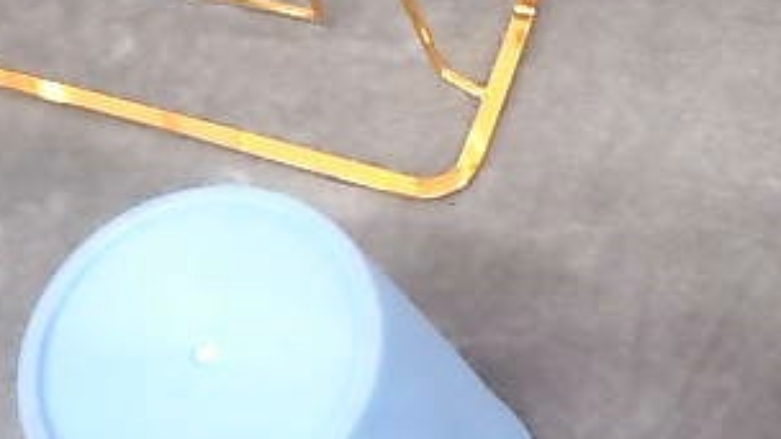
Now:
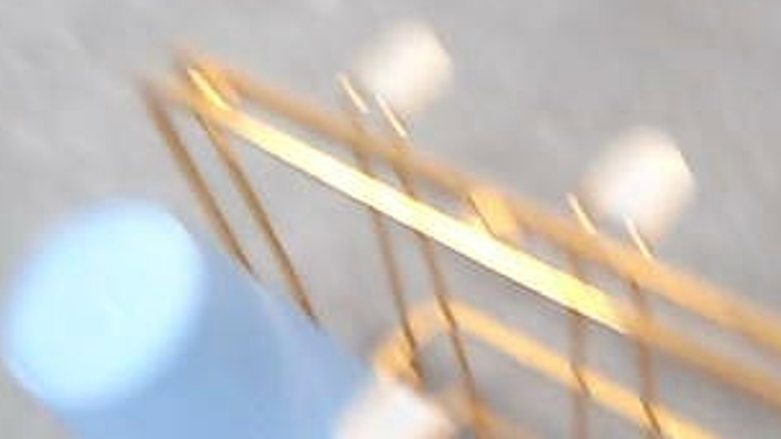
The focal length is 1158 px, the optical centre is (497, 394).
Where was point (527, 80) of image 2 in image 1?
out of view
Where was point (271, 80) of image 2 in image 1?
out of view
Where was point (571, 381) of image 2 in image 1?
out of view
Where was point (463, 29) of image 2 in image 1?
out of view
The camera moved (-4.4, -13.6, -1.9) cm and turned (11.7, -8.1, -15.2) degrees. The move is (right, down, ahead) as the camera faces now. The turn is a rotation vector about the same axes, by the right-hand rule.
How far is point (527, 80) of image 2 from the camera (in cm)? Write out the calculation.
Same point in image 1: out of view, so can't triangulate
Estimated depth: about 53.5 cm
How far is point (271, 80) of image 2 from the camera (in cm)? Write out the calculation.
Same point in image 1: out of view, so can't triangulate
Estimated depth: about 56.5 cm
